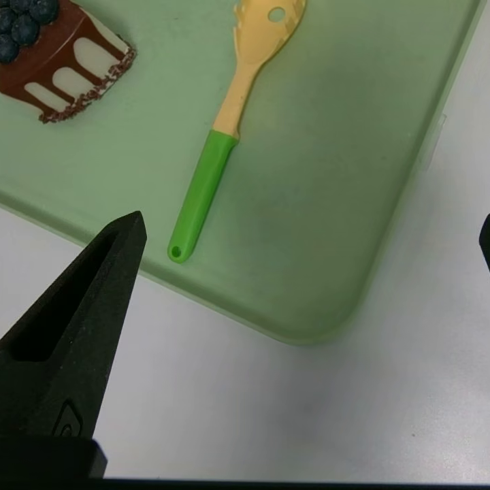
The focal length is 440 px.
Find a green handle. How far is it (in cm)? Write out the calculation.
Pixel: (222, 141)
Endpoints: (173, 261), (225, 133)
Apparent size = √((225 − 173)² + (261 − 133)²) = 138 px
Actual size ≈ 7.8 cm
Depth = focal length × actual size / apparent size = 440 × 7.8 / 138 = 24.9 cm
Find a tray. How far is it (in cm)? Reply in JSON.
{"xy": [343, 113], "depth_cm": 24.0}
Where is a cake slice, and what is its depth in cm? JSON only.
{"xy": [62, 56], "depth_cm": 24.4}
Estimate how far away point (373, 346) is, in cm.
23.0
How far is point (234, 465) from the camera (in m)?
0.24
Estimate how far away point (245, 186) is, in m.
0.25
